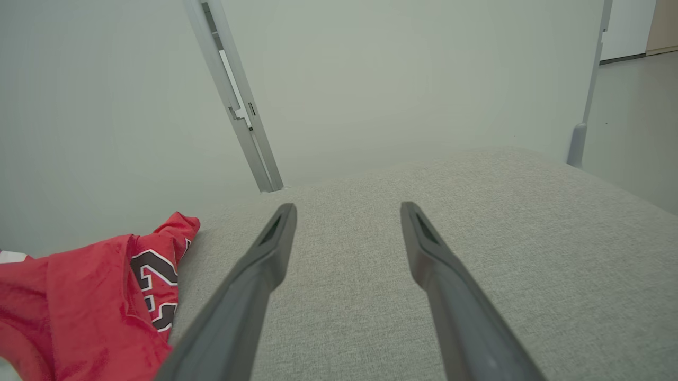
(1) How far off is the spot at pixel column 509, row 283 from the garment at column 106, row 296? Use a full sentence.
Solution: The vector from the garment at column 106, row 296 to the spot at pixel column 509, row 283 has a length of 366mm.
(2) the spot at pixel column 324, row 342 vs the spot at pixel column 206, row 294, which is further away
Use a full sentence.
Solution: Measured from the camera, the farther of the spot at pixel column 324, row 342 and the spot at pixel column 206, row 294 is the spot at pixel column 206, row 294.
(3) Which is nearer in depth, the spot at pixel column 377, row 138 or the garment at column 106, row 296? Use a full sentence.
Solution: Between the garment at column 106, row 296 and the spot at pixel column 377, row 138, the nearer to the camera turns out to be the garment at column 106, row 296.
